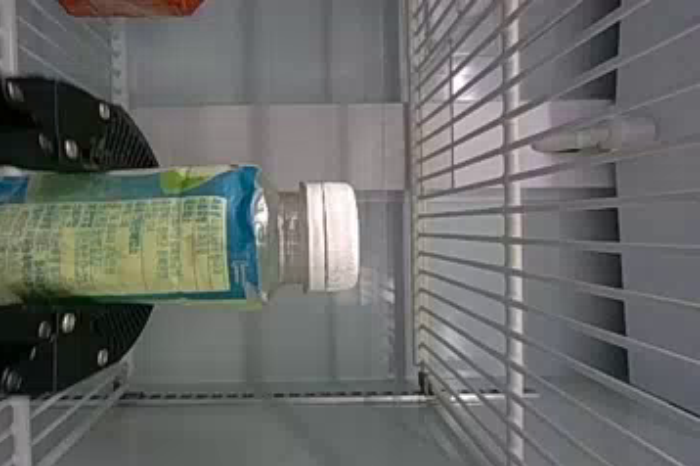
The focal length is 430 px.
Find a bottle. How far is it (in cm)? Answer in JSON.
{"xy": [180, 235], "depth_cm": 13.0}
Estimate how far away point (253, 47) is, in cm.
42.4
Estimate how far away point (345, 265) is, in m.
0.143
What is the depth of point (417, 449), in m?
0.296
